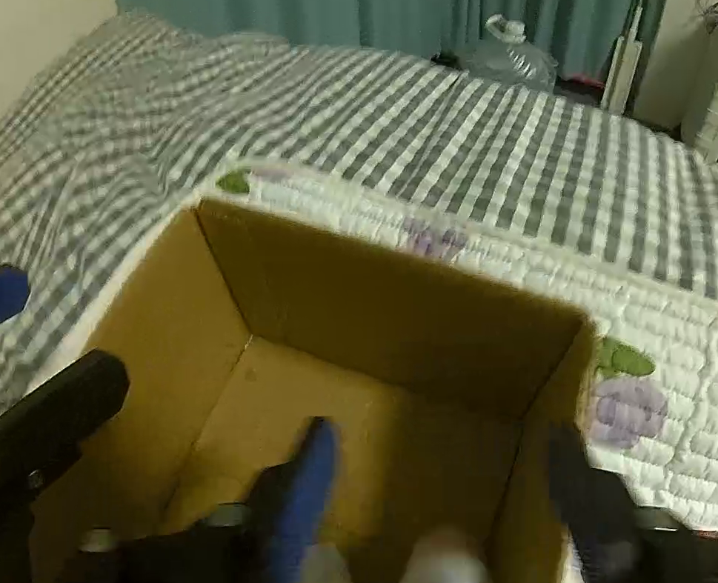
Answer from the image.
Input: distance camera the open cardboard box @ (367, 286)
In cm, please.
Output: That's 19.6 centimeters.
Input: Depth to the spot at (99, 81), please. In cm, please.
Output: Looks like 53.6 centimeters.
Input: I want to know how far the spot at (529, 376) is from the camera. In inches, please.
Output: Roughly 7.6 inches from the viewpoint.
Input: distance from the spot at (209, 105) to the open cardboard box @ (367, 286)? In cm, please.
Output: 34.0 centimeters
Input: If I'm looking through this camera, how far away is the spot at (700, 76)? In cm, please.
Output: It's roughly 126.1 centimeters from the lens.
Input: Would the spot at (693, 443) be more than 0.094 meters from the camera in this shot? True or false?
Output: true
